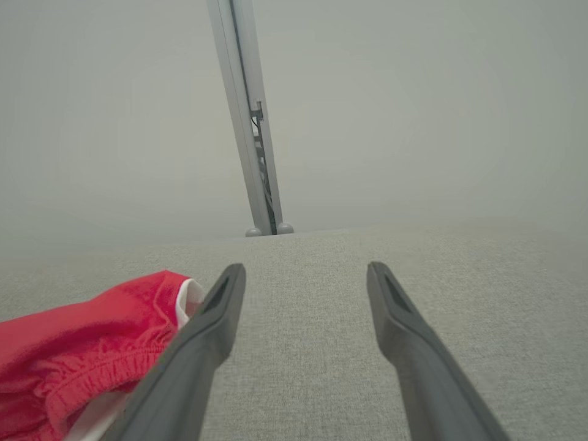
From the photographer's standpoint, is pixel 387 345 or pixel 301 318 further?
pixel 301 318

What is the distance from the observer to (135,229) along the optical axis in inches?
27.98

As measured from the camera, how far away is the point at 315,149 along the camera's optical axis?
0.633 m

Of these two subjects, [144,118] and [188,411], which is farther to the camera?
[144,118]

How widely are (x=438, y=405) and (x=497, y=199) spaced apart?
0.726 m

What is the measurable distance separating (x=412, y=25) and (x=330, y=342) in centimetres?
55.4

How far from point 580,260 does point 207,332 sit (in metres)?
0.376

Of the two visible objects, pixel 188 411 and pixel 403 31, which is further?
pixel 403 31

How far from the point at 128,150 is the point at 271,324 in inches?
21.94

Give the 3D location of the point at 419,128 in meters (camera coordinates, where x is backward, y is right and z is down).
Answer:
(-0.600, 0.247, -0.181)

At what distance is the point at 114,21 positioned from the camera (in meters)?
0.543

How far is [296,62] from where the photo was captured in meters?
0.570

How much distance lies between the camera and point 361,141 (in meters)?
0.619

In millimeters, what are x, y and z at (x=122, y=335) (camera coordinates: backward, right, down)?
(-178, -103, 69)

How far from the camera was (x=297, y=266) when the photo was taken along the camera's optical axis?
320 millimetres

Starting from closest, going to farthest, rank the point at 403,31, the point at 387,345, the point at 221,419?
the point at 387,345 → the point at 221,419 → the point at 403,31

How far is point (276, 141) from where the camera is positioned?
0.634 m

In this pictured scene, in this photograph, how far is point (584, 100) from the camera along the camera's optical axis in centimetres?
55.3

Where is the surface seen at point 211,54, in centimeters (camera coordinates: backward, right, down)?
(-56.4, -14.8, -29.6)

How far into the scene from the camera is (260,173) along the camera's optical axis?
664 mm

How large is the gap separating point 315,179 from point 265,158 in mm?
115

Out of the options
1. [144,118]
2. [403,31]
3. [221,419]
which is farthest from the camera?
[144,118]

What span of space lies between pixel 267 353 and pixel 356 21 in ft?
1.826
